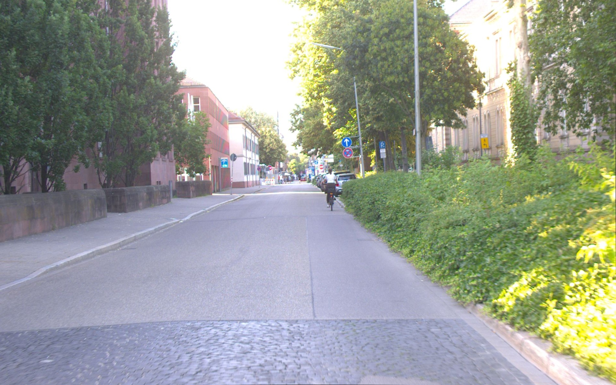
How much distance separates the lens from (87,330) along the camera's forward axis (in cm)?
1207

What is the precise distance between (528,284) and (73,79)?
2205 centimetres

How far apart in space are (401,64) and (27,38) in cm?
2119

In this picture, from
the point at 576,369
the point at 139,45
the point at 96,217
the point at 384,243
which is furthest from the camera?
the point at 139,45

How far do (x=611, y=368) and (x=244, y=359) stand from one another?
136 inches

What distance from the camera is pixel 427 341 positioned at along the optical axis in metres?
10.7

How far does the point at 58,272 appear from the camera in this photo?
20.1 m

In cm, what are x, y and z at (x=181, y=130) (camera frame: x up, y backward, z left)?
(295, -5598, 633)

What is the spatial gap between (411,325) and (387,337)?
2.26 ft

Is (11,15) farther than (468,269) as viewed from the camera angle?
Yes

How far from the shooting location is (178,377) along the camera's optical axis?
8929 mm

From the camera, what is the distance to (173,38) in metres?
53.3

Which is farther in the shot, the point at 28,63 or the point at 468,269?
the point at 28,63

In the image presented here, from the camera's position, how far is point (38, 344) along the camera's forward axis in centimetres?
1141

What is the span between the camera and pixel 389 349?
33.8 feet

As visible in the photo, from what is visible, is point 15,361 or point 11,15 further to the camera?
point 11,15

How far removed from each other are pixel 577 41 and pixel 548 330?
37.8m

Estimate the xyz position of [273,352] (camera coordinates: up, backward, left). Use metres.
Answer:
(-1.50, -10.19, 0.30)

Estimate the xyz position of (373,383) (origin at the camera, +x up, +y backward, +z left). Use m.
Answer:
(-1.52, -8.62, -0.53)

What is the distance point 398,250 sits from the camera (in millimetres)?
22691

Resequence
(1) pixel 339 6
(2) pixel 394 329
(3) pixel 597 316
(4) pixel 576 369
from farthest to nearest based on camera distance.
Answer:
(1) pixel 339 6 > (2) pixel 394 329 > (3) pixel 597 316 > (4) pixel 576 369

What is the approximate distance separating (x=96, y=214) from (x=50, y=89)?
989cm

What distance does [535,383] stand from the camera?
8534mm
